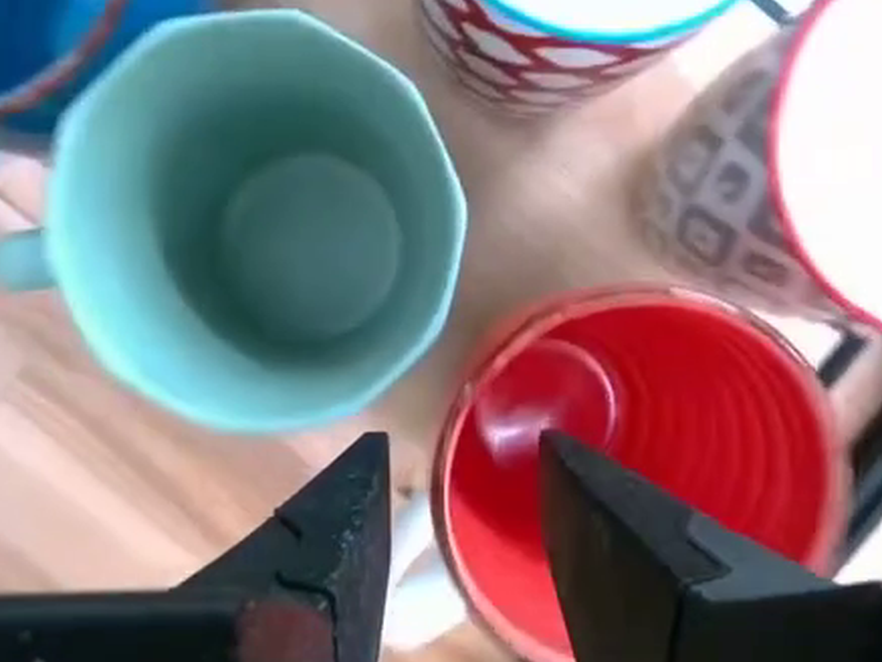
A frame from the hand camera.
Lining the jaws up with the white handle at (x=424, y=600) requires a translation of 0.3 centimeters left and 15.1 centimeters down.
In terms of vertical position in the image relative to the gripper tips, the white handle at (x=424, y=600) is further down.
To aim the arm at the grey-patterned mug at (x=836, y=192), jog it 7.6 centimeters right and 4.0 centimeters up.
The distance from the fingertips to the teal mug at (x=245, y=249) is 15.2 centimeters.
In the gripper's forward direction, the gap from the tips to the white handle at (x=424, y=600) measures 13.9 centimeters.
